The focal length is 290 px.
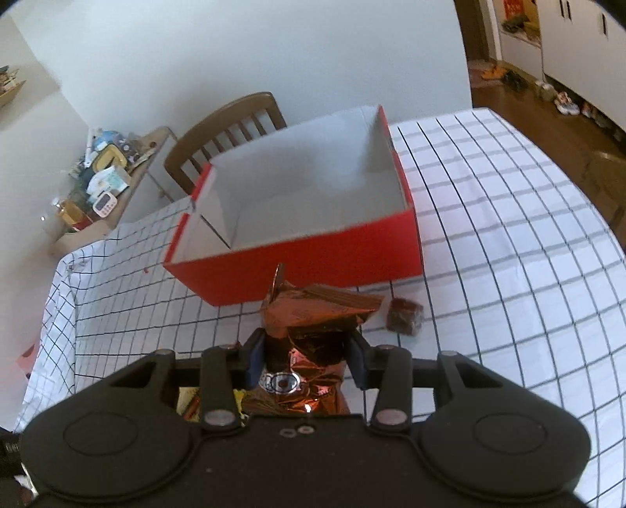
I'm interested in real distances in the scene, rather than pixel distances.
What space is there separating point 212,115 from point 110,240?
54.3cm

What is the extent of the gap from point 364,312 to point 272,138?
1.154 feet

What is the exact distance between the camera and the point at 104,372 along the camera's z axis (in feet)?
1.353

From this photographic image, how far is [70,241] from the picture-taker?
0.700 meters

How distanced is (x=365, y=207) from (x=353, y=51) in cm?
87.8

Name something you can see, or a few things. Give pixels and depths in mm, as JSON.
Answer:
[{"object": "brown packet", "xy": [313, 317], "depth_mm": 126}, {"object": "red box", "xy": [297, 250], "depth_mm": 265}]

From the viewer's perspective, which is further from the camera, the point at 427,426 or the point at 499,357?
the point at 499,357

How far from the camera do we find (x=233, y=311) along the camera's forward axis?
37.8cm

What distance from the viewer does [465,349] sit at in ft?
0.788

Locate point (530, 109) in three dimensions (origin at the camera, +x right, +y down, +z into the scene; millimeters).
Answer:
(1647, -1163, 1437)

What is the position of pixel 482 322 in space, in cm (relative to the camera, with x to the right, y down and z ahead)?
(17.3, 5.6, 24.6)

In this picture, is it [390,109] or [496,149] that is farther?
[390,109]

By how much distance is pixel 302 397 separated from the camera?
12.6cm

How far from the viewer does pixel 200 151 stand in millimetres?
940

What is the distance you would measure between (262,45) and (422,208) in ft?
3.074

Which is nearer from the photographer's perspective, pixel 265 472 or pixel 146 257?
pixel 265 472

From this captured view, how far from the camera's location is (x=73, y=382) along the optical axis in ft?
1.411

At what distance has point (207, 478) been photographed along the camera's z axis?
3.9 cm
